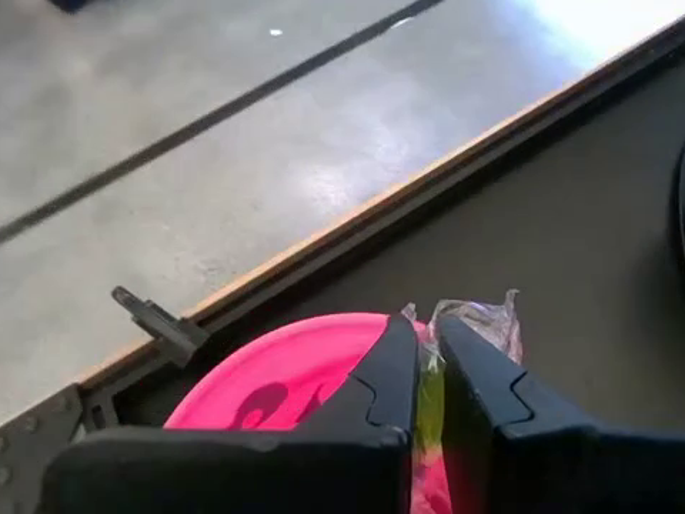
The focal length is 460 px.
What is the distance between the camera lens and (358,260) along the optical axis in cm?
32.4

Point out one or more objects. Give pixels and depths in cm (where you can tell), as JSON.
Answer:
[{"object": "pink bucket", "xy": [281, 374], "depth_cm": 19.4}, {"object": "small candy", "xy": [477, 320]}]

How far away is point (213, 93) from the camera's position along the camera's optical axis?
173.6 cm

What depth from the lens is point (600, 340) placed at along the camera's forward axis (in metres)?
0.273

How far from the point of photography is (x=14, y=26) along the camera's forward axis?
2.187 m

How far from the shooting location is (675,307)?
0.274 meters

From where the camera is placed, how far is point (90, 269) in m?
1.422

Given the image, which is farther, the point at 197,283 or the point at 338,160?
the point at 338,160

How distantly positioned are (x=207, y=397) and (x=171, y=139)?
5.351 feet

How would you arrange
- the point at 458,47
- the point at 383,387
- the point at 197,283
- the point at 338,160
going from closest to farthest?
1. the point at 383,387
2. the point at 197,283
3. the point at 338,160
4. the point at 458,47

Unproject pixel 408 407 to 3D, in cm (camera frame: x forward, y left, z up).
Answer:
(6.5, -0.9, -2.1)

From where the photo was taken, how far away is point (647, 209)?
1.009 ft

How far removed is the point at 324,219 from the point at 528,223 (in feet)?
3.515

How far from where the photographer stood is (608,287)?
0.942 ft

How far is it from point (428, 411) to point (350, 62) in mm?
1786

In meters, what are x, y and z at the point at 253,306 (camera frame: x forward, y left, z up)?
(0.309, 0.059, -0.033)

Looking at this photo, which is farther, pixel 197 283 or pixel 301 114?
pixel 301 114

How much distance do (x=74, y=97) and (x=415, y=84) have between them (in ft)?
4.374
